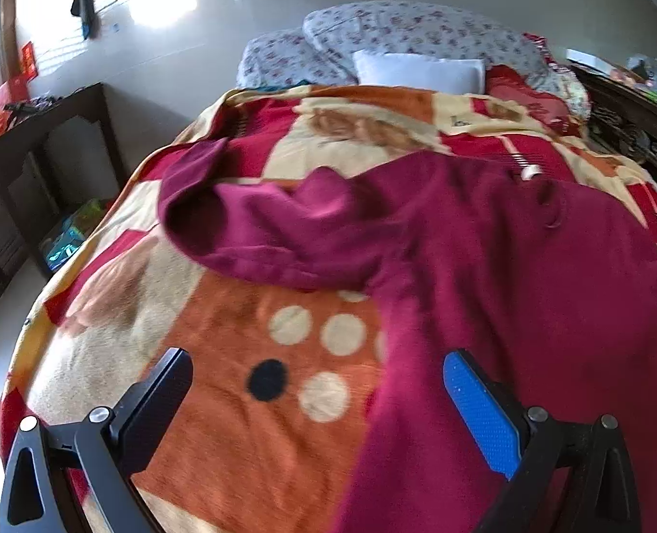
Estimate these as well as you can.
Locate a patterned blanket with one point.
243,324

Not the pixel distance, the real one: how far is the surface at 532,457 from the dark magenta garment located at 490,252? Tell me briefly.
~8.1 in

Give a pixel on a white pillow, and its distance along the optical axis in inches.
417,71, 27.1 in

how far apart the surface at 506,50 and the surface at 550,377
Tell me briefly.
Just about 42.0 in.

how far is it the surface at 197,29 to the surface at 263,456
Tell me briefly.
Around 59.2 in, point to point.

